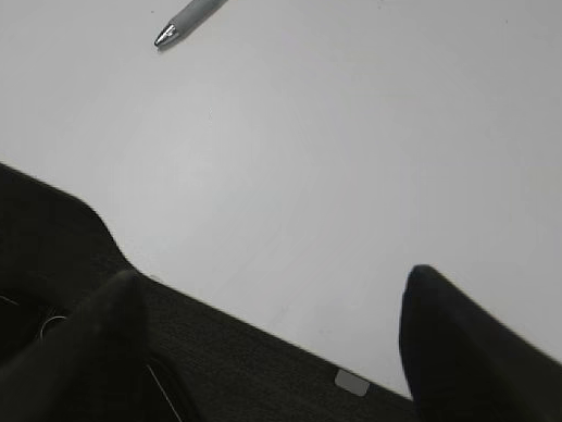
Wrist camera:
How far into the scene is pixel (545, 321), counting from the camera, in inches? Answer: It's 12.1in away.
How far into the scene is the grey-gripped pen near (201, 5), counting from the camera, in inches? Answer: It's 13.3in away.
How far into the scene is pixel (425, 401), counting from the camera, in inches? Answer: It's 4.3in away.
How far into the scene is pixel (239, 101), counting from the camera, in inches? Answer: It's 13.0in away.
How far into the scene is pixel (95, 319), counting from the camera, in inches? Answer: It's 3.8in away.
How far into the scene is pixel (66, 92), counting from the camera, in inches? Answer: It's 12.8in away.
